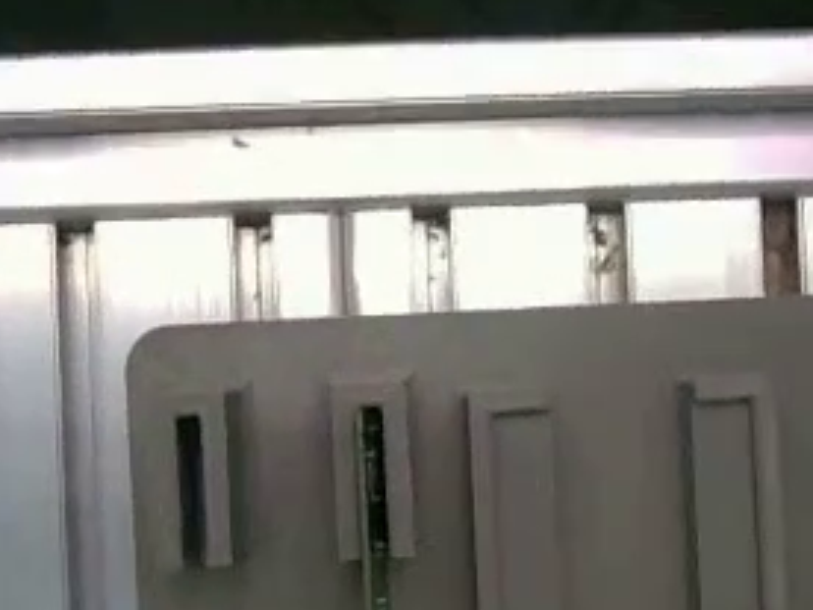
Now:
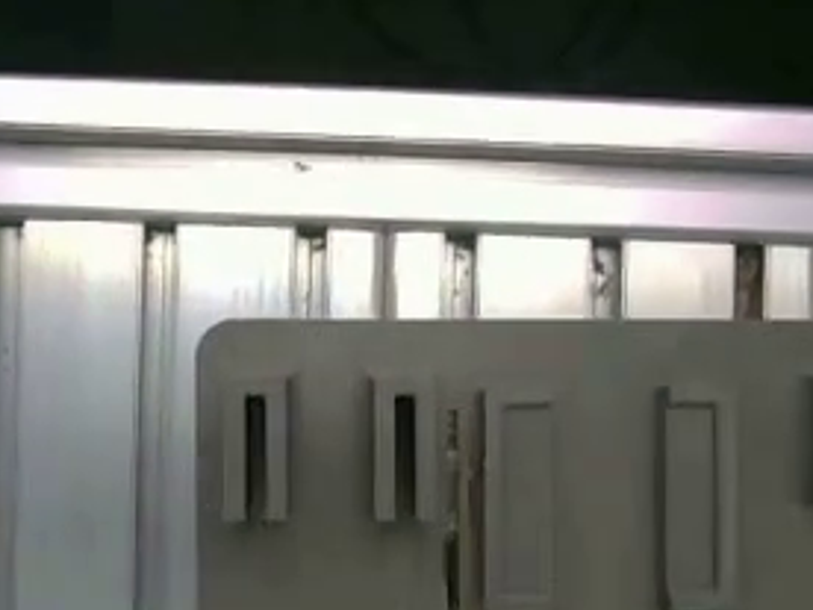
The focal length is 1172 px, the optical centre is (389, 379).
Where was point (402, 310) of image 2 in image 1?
[365, 305]
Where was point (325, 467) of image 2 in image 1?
[283, 498]
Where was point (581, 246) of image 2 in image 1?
[576, 213]
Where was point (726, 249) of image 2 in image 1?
[749, 205]
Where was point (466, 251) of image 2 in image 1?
[440, 230]
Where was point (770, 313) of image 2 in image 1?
[808, 282]
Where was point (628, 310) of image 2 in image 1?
[637, 290]
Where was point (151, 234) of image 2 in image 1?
[67, 235]
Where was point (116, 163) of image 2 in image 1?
[20, 155]
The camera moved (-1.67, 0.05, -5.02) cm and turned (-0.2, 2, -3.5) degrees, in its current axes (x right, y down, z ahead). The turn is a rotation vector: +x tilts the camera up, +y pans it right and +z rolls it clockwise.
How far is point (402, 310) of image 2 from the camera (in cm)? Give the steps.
In image 1: (365, 305)
Lens distortion: small
Corrected for the turn = (365, 305) rotated by (0.2, -2, 3.5) degrees = (329, 298)
Disparity in x = 329 - 402 = -73 px
Pixels from centre = 329 - 389 = -60 px
Depth = (focal length * move right - pixels from centre * move ahead) / disparity = (1172 * (-1.67) - (-60) * (-5.02)) / (-73) = (-1957.24 - 301.2) / (-73) = -2258.44 / (-73) = 30.9 cm
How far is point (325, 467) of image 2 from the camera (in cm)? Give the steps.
In image 1: (283, 498)
Lens distortion: small
Corrected for the turn = (283, 498) rotated by (0.2, -2, 3.5) degrees = (235, 486)
Disparity in x = 235 - 325 = -90 px
Pixels from centre = 235 - 389 = -154 px
Depth = (focal length * move right - pixels from centre * move ahead) / disparity = (1172 * (-1.67) - (-154) * (-5.02)) / (-90) = (-1957.24 - 773.08) / (-90) = -2730.32 / (-90) = 30.3 cm
